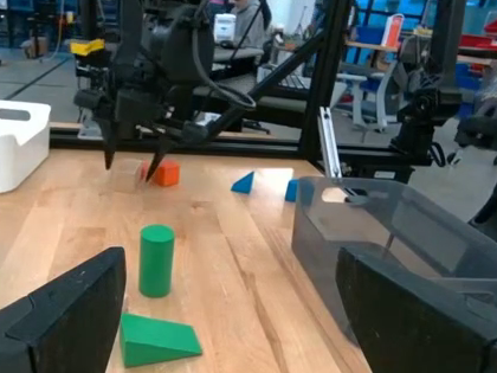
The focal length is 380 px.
### Poking the green cylinder at pixel 157,235 so it moves toward the image's vertical centre line: left or right side?
left

### If this photo were mirrored left to right, would the green cylinder at pixel 157,235 end up on the right half?
yes

